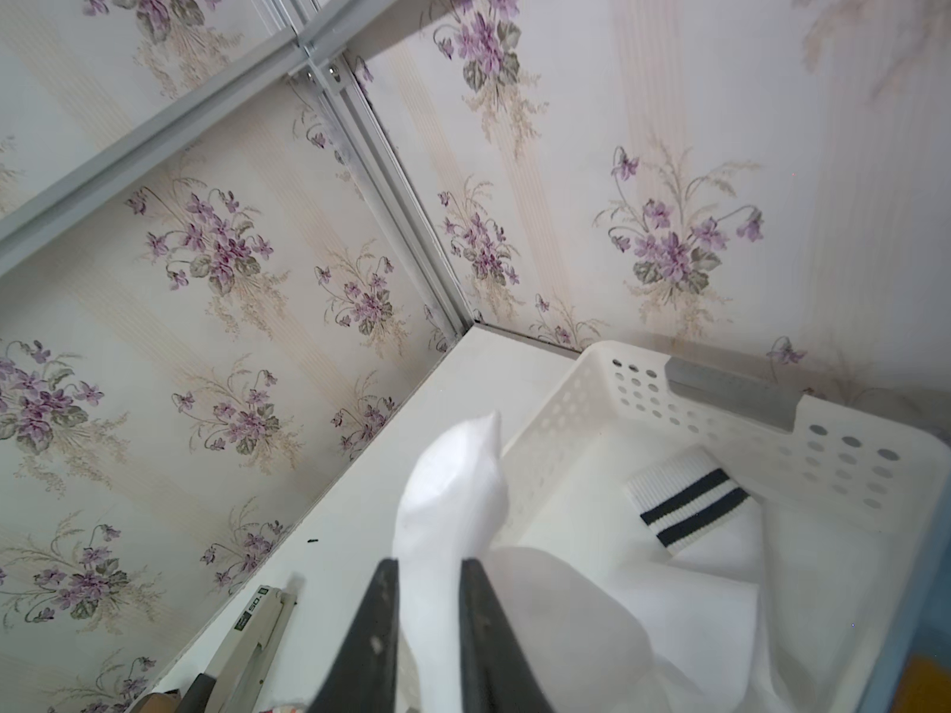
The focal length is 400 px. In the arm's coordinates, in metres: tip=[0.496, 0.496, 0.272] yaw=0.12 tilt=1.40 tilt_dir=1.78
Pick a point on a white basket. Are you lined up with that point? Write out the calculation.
White basket: at (545, 420)
Going straight down, the gripper lands: below the picture
Gap right in the picture ≈ 0.019 m
Gap up in the picture ≈ 0.194 m
Picture right, in the arm's axes = (cos(yaw), sin(yaw)) = (cos(0.12), sin(0.12)) = (0.993, 0.120)
Picture up, in the arm's axes = (-sin(yaw), cos(yaw)) = (-0.120, 0.993)
Move = gap right * picture right + gap up * picture up = 0.019 * (0.993, 0.120) + 0.194 * (-0.120, 0.993) = (-0.004, 0.195) m
Goal = tip + move = (0.496, 0.496) + (-0.004, 0.195) = (0.492, 0.691) m
Distance to move = sqrt((-0.004)^2 + 0.195^2) = 0.195 m
Lined up (within 0.02 m)? 0.195 >= 0.02, so no
